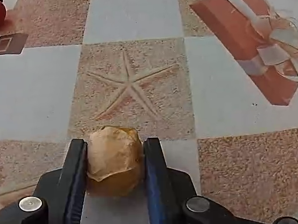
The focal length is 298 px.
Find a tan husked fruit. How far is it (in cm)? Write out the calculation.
Position in the image: (115, 161)
Opposite edges: (114, 126), (116, 196)
Apparent size = sqrt((116 - 114)**2 + (196 - 126)**2) = 70 px
True size ~ 2.6 cm
Distance from the camera = focal length * true size / apparent size = 298 * 2.6 / 70 = 11.1 cm
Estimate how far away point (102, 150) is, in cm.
10.4
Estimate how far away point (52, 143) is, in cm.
14.0
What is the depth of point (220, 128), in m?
0.132
